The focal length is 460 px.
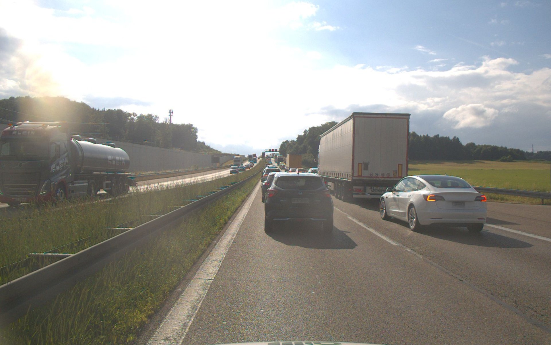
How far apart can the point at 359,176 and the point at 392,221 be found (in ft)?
21.8

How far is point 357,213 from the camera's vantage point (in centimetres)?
1684

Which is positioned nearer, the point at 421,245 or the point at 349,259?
the point at 349,259

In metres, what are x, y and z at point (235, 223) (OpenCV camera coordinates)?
(-1.28, 1.48, 13.34)

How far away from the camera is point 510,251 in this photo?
913cm

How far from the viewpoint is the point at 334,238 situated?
1059cm

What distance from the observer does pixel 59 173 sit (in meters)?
22.5

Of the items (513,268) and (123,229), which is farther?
(513,268)

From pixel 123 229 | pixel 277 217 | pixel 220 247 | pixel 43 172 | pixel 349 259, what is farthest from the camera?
pixel 43 172

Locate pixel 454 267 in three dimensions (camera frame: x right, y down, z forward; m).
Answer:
(2.80, 1.50, 7.43)

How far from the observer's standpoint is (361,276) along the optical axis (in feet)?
22.5

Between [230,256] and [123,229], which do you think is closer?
[123,229]

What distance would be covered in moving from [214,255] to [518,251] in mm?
5901

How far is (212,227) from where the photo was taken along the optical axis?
37.1 feet

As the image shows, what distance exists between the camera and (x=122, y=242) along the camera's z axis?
5.60 m

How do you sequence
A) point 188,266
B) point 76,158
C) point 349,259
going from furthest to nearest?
1. point 76,158
2. point 349,259
3. point 188,266

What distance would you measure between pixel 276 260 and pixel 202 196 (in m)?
6.31

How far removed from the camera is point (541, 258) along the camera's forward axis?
838 cm

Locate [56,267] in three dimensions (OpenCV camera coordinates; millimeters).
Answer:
(-1822, 759, 3777)

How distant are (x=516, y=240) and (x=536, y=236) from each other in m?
1.07

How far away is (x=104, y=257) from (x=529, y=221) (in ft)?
44.7

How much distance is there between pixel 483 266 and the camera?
25.2ft

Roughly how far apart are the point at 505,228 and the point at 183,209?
8.89m
